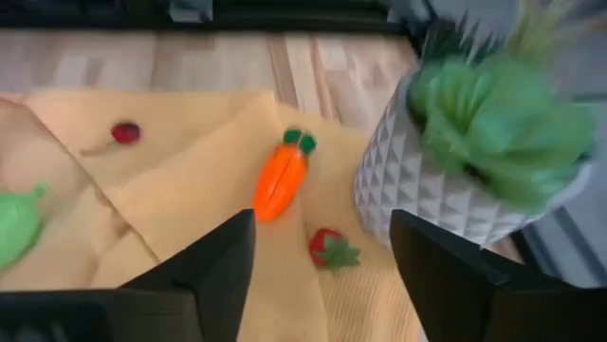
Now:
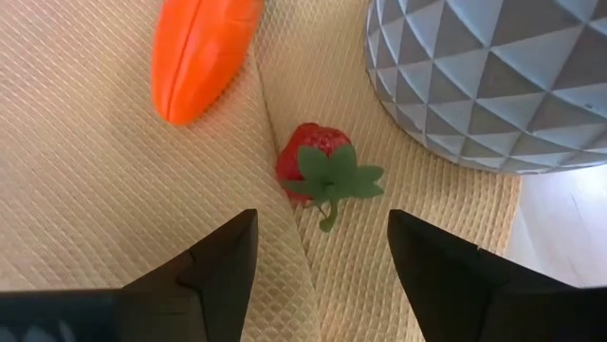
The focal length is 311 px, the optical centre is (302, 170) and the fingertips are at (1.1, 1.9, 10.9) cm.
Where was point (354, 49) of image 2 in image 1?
[346, 195]
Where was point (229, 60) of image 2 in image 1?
[290, 195]
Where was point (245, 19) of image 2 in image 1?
[299, 179]
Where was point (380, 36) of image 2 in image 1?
[360, 193]
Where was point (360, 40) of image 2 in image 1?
[350, 191]
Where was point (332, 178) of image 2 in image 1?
[337, 253]
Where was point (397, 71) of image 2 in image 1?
[367, 209]
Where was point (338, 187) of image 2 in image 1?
[339, 257]
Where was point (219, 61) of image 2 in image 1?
[286, 195]
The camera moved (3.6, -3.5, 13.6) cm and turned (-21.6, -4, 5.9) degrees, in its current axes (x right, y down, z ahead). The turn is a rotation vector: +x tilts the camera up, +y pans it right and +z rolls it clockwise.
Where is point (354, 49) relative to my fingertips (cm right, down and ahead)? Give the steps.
In image 1: (346, 195)
Lens distortion: small
Corrected for the turn = (346, 195) rotated by (21.6, 4, -5.9) degrees = (367, 68)
Disparity in y = 68 - 49 = 19 px
Pixels from centre = 68 - 170 = -102 px
Depth = (focal length × move down - pixels from centre × move ahead) / disparity = (311 × (-3.5) - (-102) × 13.6) / 19 = (-1088.5 - (-1387.2)) / 19 = 298.7 / 19 = 15.7 cm
Right of the camera = (x - centre x) × depth / focal length = (354 - 302) × 15.7 / 311 = 2.6 cm
Down from the camera = (y - centre y) × depth / focal length = (49 - 170) × 15.7 / 311 = -6.1 cm
Offset = (right, down, depth) - fingertips = (2.6, -6.1, 15.7) - (1.1, 1.9, 10.9) = (1.5, -8.0, 4.8) cm
Between the fingers? no
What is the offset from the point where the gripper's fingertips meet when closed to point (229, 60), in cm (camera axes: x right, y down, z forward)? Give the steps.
In image 1: (290, 195)
Lens distortion: small
Corrected for the turn = (290, 195) rotated by (21.6, 4, -5.9) degrees = (308, 75)
Disparity in x = 308 - 229 = 79 px
Pixels from centre = 308 - 302 = 6 px
Depth = (focal length × move right - pixels from centre × move ahead) / disparity = (311 × 3.6 - 6 × 13.6) / 79 = (1119.6 - 81.6) / 79 = 1038 / 79 = 13.1 cm
Right of the camera = (x - centre x) × depth / focal length = (229 - 302) × 13.1 / 311 = -3.1 cm
Down from the camera = (y - centre y) × depth / focal length = (60 - 170) × 13.1 / 311 = -4.6 cm
Offset = (right, down, depth) - fingertips = (-3.1, -4.6, 13.1) - (1.1, 1.9, 10.9) = (-4.2, -6.5, 2.2) cm
Between the fingers? no
